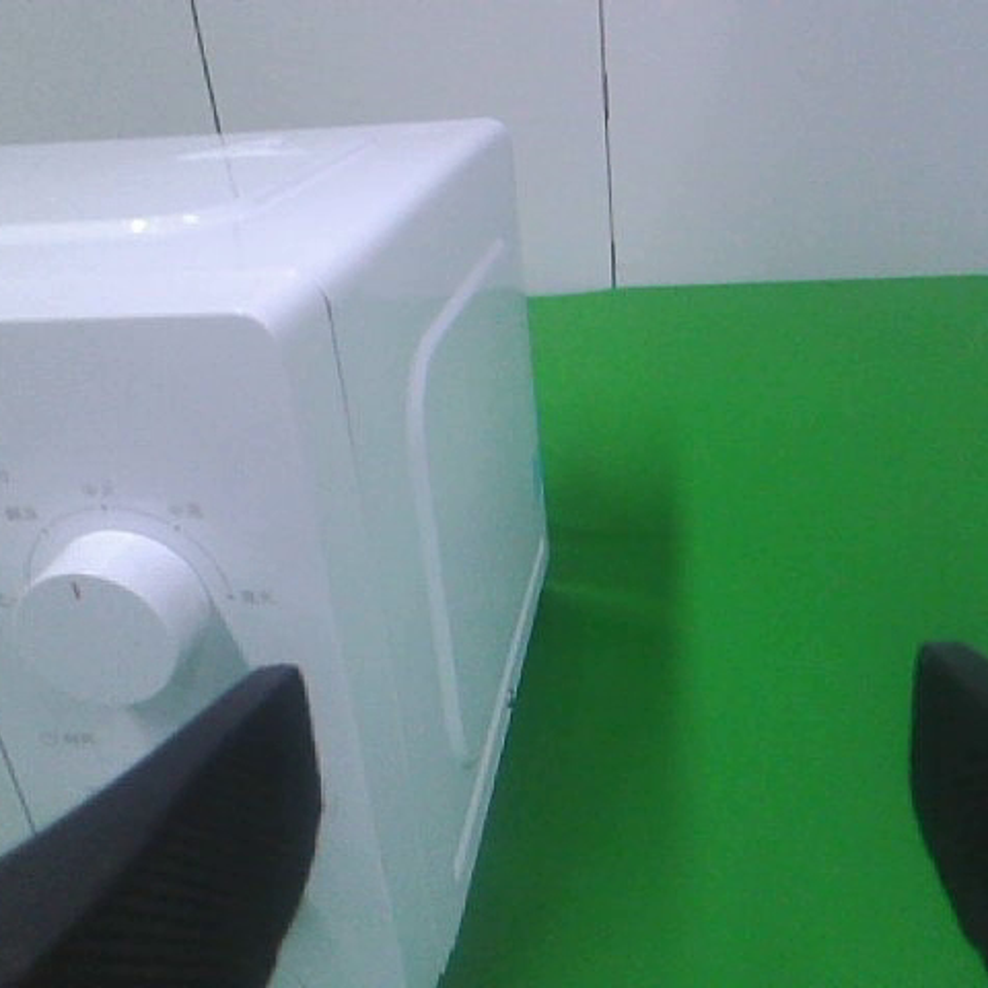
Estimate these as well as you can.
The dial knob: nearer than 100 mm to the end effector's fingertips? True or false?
False
